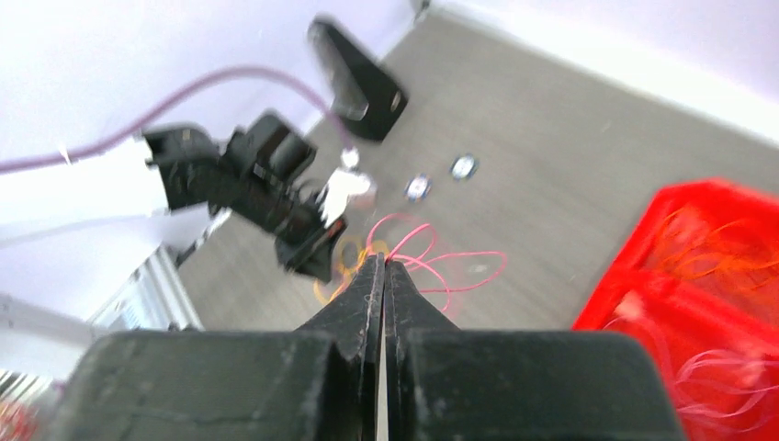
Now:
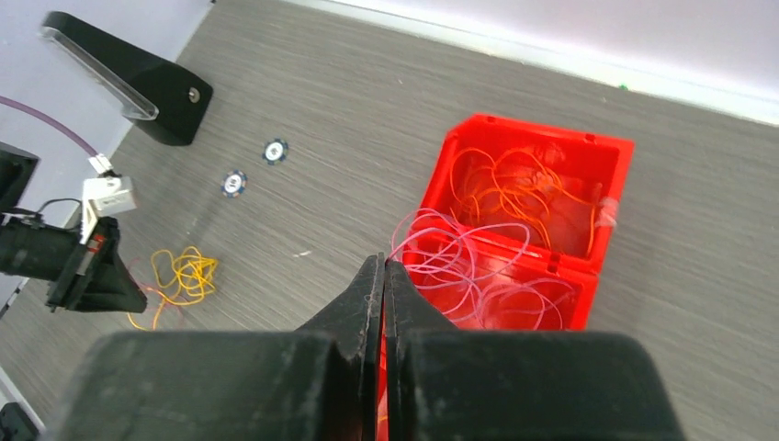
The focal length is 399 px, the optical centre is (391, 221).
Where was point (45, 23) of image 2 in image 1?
[316, 21]
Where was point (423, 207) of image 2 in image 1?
[623, 254]
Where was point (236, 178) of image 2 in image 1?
[421, 183]
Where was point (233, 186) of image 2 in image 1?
[417, 190]
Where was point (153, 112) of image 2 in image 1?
[363, 111]
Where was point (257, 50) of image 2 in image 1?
[457, 71]
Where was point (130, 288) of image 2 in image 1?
[328, 264]
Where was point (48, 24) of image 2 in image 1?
[316, 27]
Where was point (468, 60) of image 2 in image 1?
[685, 119]
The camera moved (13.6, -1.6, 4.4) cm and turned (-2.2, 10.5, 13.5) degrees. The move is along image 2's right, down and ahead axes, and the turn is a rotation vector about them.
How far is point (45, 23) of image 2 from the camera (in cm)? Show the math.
In image 1: (316, 21)
Lens distortion: small
Without the rotation = (316, 21) rotated by (2.2, -10.5, -13.5) degrees = (183, 22)
Shift in x = 183 − 45 = 138 px
Pixels from centre = 183 − 391 = -208 px
Depth = (focal length × move right − pixels from centre × move ahead) / shift = (399 × 13.6 − (-208) × 4.4) / 138 = (5426.4 − (-915.2)) / 138 = 6341.6 / 138 = 46.0 cm
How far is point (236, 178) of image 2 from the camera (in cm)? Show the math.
In image 1: (421, 183)
Lens distortion: small
Without the rotation = (421, 183) rotated by (2.2, -10.5, -13.5) degrees = (337, 170)
Shift in x = 337 − 236 = 101 px
Pixels from centre = 337 − 391 = -54 px
Depth = (focal length × move right − pixels from centre × move ahead) / shift = (399 × 13.6 − (-54) × 4.4) / 101 = (5426.4 − (-237.6)) / 101 = 5664 / 101 = 56.1 cm
